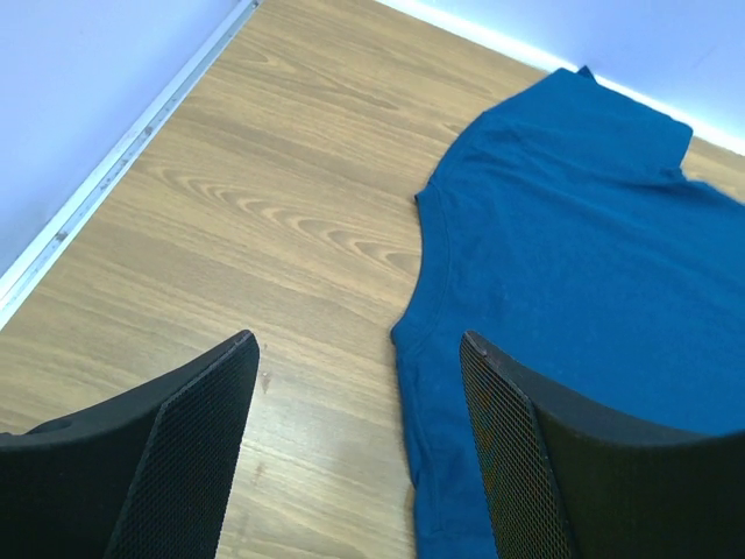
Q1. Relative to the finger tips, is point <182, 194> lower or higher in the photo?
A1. higher

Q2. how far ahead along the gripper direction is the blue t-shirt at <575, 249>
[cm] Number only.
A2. 20.9

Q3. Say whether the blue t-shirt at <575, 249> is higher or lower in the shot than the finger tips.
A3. higher

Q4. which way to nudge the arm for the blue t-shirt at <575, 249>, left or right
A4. right

